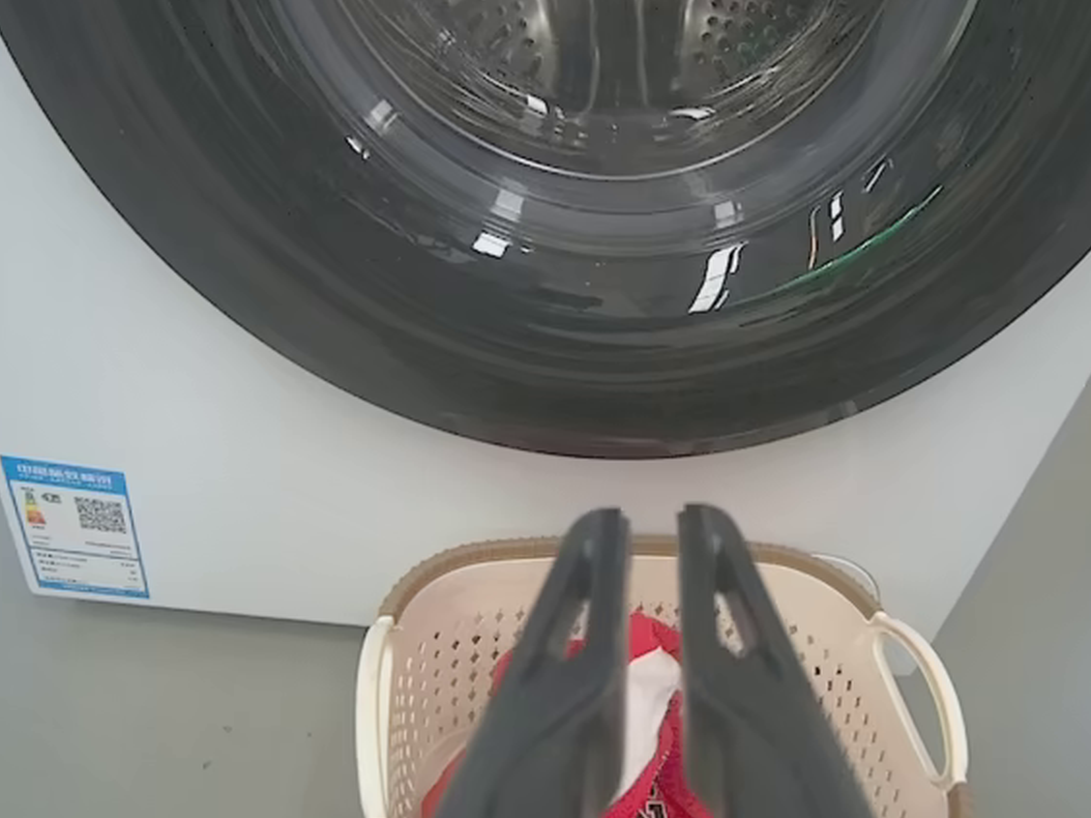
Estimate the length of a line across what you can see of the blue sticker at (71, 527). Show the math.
Physical size ≈ 6.9 cm
Edge pixels: (24, 538), (132, 515)
Apparent size = √((132 − 24)² + (538 − 515)²) = 110 px
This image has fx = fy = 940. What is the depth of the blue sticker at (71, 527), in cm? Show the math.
Depth = focal length × physical size ÷ apparent size = 940 × 6.9 ÷ 110 = 59.0 cm
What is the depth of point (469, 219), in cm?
45.4
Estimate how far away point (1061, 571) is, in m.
0.873
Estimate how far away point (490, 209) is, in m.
0.458
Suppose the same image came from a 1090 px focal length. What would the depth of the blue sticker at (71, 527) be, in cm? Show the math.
Depth = focal length × physical size ÷ apparent size = 1090 × 6.9 ÷ 110 = 68.4 cm
